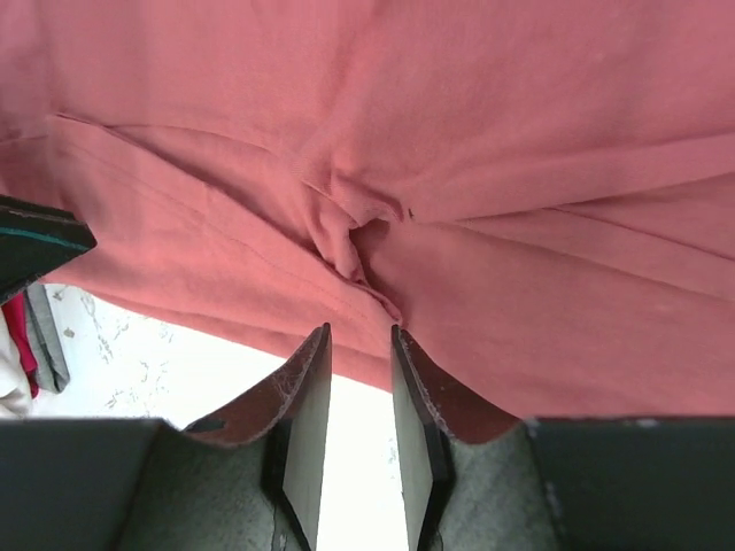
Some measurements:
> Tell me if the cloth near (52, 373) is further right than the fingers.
No.
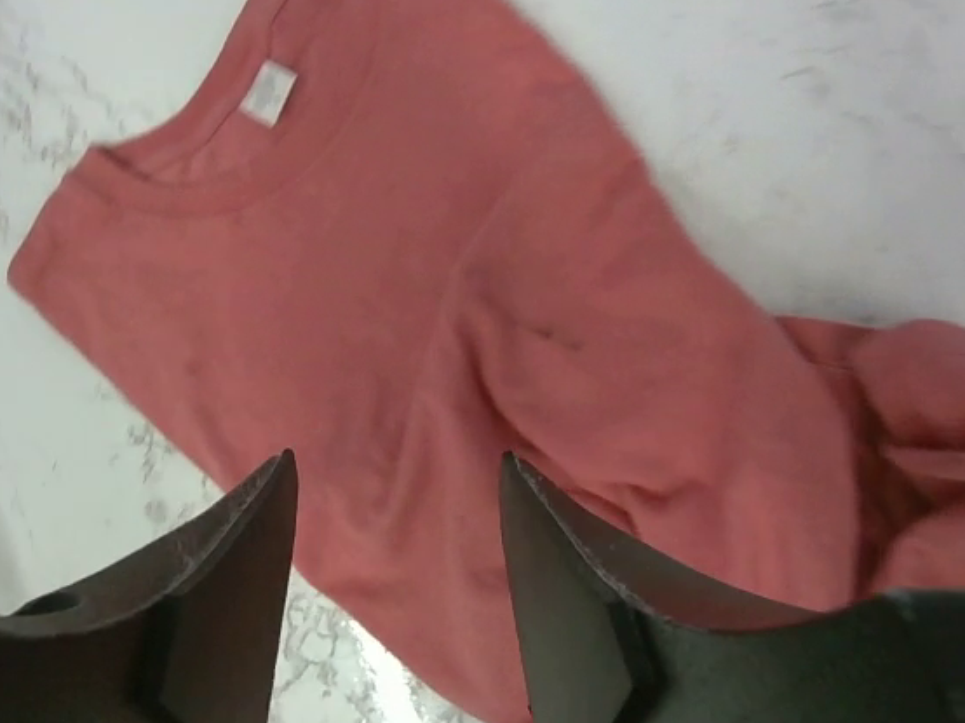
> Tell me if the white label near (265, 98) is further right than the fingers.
No.
